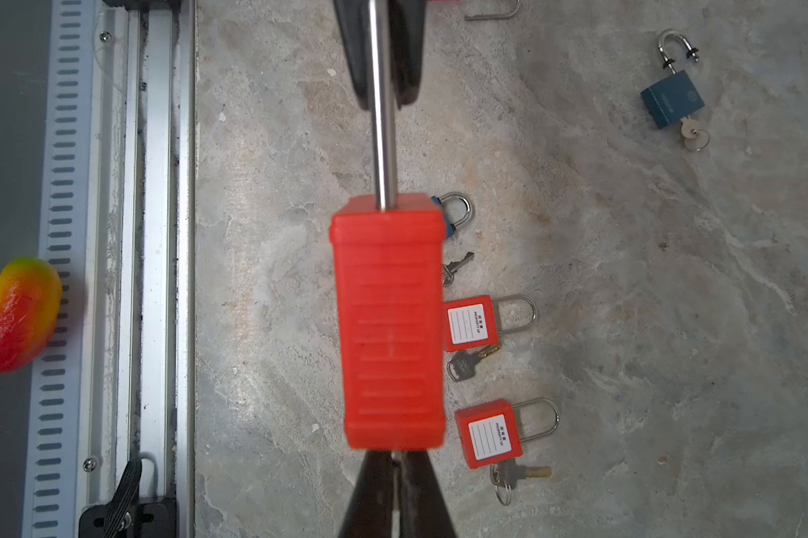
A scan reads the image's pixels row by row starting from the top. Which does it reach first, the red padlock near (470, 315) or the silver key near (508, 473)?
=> the red padlock
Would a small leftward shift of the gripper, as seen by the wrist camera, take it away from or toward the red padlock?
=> away from
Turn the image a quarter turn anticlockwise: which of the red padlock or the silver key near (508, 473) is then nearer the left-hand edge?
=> the red padlock
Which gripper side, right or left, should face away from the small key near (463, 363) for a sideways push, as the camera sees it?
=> left
